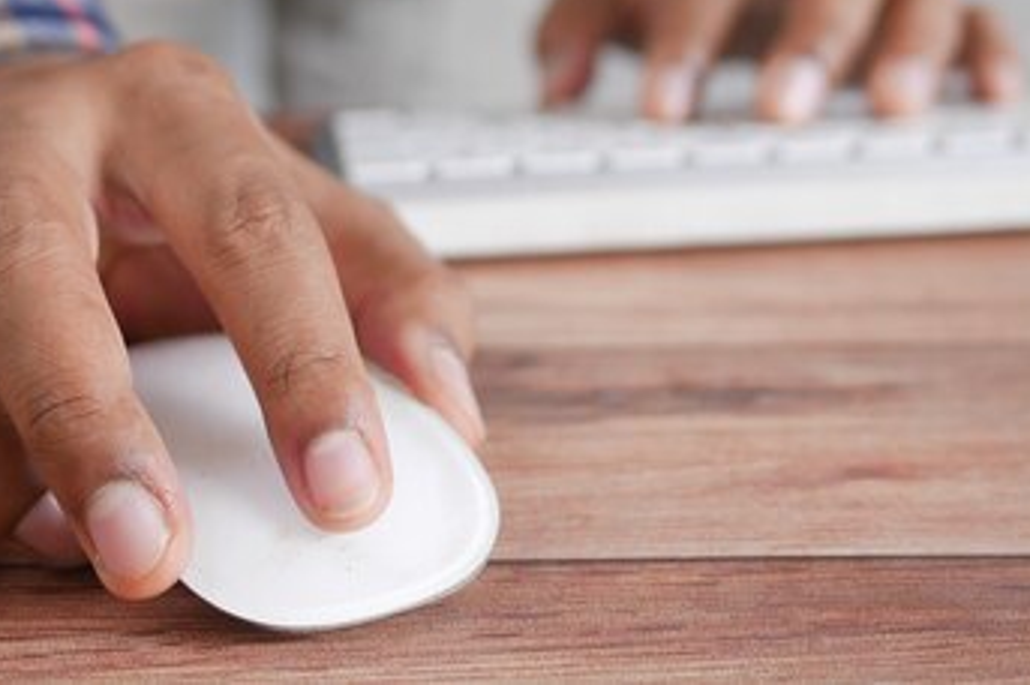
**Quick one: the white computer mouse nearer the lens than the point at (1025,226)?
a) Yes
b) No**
a)

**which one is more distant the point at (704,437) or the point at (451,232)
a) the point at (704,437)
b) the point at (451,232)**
b)

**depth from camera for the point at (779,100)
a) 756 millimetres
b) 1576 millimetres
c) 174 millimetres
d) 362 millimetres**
a)

